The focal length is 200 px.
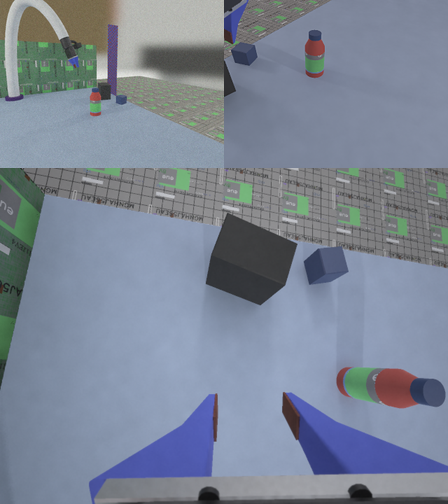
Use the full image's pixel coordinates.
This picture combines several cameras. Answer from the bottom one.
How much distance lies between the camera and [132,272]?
0.292 m

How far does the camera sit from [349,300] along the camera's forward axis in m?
0.349

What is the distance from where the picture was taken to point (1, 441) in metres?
0.240

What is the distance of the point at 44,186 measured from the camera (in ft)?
3.092

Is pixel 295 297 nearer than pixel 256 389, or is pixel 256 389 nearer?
pixel 256 389

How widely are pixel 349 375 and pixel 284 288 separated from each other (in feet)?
0.561

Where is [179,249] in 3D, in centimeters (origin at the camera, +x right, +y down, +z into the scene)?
(-7.1, -13.6, 30.9)

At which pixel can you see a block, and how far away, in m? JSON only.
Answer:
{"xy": [249, 260], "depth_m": 0.229}

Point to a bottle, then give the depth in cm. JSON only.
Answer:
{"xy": [390, 387], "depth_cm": 24.0}

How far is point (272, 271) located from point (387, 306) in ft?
0.911

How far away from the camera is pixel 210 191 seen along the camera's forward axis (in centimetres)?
108.7

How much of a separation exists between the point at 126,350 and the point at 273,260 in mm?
229

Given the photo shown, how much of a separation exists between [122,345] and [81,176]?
1.215 metres

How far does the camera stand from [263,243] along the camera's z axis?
235 millimetres

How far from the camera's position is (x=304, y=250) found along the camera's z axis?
0.347m

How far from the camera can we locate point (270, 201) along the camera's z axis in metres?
1.143

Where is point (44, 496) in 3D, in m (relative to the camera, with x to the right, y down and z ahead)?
(-0.220, 0.197, 0.240)

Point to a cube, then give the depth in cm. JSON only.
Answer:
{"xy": [326, 265], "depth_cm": 30.0}

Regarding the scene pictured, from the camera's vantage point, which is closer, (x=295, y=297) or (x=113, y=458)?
(x=113, y=458)

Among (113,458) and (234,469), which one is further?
(234,469)
